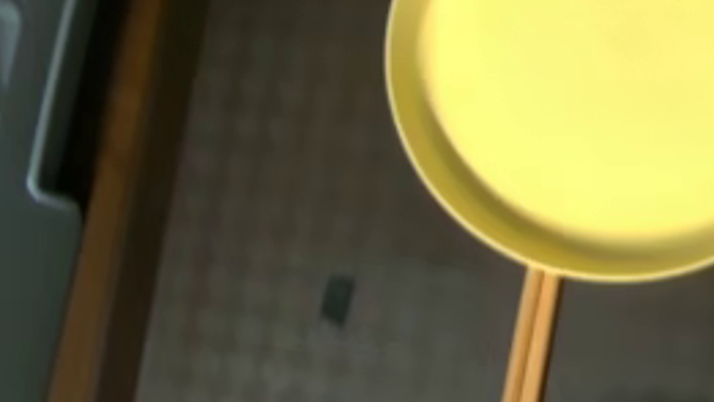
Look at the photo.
I'm wondering how far the plate seen at column 625, row 36 is from the point at column 627, row 138. Report lengths in mm. -> Just about 42 millimetres.
Judging from the image, how far is the point at column 567, row 45 from the point at column 477, row 356, in mm? -> About 132 millimetres, straight-line.
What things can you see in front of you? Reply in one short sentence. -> I can see a round yellow dish, a pair of thin wooden sticks, a small dark patch on a dark surface, a wooden edge and a grey plastic-looking object.
camera to the point at column 701, row 113 distance pls
Report lengths in mm. -> About 330 millimetres.
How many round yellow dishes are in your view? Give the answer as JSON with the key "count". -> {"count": 1}
Say the depth of the plate seen at column 625, row 36. Report lengths in mm. -> The camera is 346 millimetres from the plate seen at column 625, row 36.
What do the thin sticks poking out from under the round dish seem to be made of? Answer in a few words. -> Light brown wood
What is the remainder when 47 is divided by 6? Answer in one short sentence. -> The remainder is 5, since 6 times 7 is 42.
